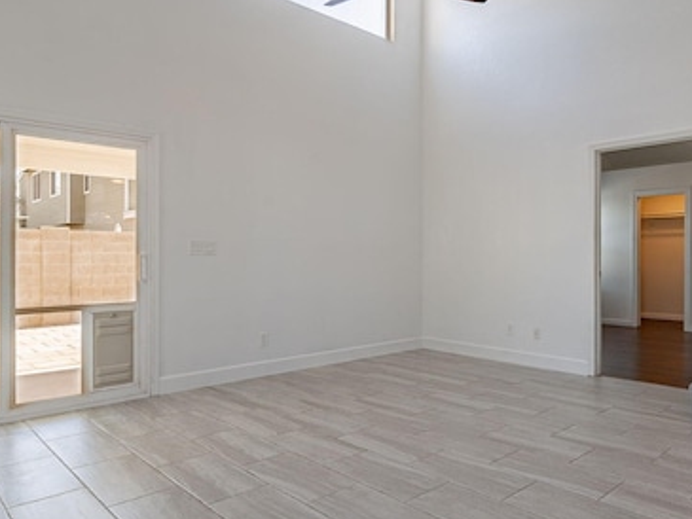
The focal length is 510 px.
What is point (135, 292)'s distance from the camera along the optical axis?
14.8 feet

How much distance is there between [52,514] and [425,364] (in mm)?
3470

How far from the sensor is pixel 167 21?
4.53 meters

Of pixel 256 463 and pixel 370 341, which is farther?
pixel 370 341

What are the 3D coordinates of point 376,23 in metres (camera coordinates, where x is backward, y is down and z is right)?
(-5.99, -2.77, 0.40)

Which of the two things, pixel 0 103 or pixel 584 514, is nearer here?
pixel 584 514

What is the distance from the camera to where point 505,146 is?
5323 mm

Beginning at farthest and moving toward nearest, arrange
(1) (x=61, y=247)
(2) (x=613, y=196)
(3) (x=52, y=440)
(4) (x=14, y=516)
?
(2) (x=613, y=196), (1) (x=61, y=247), (3) (x=52, y=440), (4) (x=14, y=516)

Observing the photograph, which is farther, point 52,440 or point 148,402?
point 148,402

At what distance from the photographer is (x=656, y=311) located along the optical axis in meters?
8.20

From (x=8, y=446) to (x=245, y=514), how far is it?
1.90m

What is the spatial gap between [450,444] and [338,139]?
11.5 feet

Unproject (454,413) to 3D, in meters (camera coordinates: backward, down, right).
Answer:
(-3.64, 1.11, 0.80)

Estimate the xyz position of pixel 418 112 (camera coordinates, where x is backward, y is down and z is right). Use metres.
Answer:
(-6.27, -1.82, 0.93)

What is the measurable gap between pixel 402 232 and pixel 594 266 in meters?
2.30

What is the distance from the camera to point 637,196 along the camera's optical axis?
7.45 metres

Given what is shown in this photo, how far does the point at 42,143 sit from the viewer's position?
4168mm

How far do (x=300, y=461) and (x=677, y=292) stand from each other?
25.3ft

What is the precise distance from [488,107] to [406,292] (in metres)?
2.33

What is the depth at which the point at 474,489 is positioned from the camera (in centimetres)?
244

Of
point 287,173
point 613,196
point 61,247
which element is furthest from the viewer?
point 613,196

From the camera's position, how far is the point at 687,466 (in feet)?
8.20

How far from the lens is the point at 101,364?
4377 mm
